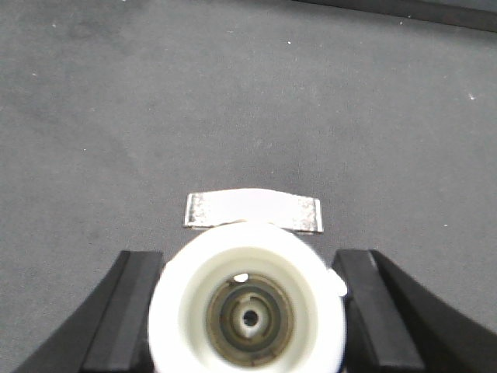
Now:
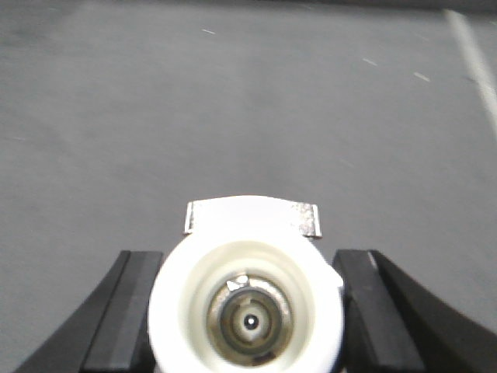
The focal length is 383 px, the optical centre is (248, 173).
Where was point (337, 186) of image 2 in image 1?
[428, 248]
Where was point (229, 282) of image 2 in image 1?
moved
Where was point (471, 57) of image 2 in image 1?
out of view
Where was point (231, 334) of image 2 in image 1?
moved
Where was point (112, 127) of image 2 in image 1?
[179, 146]
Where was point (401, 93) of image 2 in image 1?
out of view
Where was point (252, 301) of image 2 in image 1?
moved
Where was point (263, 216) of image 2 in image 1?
moved
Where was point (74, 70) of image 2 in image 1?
[144, 74]
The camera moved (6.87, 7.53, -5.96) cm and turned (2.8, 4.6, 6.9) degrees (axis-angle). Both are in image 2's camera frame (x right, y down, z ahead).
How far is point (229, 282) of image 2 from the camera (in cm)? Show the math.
Same point in image 1: it moved, so can't triangulate
Estimated depth ≈ 9.9 cm
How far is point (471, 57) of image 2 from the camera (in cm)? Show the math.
Same point in image 1: out of view, so can't triangulate
Estimated depth ≈ 76.2 cm
